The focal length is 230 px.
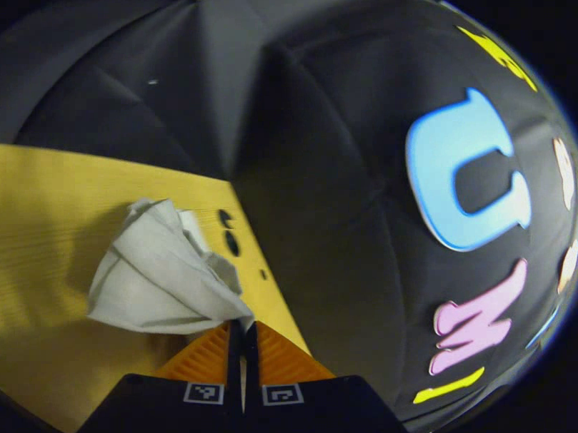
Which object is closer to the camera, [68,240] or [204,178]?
[68,240]

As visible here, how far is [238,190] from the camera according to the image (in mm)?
523

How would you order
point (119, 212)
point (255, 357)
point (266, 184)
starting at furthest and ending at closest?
point (266, 184) → point (119, 212) → point (255, 357)

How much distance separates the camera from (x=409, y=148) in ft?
1.102

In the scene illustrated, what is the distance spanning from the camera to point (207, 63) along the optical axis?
13.88 inches

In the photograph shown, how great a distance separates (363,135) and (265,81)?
9.31 inches

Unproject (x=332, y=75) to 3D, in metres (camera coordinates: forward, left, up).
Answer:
(0.350, -0.097, 0.297)

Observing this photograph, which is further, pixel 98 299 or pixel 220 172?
pixel 220 172

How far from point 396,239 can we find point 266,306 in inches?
11.25

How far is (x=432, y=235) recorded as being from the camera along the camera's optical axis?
356 mm

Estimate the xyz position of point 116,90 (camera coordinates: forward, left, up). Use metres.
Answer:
(0.316, 0.356, 0.326)

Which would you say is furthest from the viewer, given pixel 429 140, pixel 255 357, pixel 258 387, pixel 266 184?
pixel 266 184

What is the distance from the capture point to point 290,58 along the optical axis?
36.2 cm

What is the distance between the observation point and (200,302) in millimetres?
118

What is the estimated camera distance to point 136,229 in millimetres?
105

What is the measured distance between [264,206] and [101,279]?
42.6cm

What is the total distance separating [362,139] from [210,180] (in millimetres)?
306

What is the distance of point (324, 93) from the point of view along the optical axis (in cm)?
36.8

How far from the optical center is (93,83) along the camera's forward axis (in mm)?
257

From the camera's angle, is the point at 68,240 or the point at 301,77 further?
the point at 301,77

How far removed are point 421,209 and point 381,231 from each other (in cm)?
8.9

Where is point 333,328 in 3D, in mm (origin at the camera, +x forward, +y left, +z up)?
(490, -120, -305)

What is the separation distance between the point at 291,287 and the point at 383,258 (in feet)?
0.758
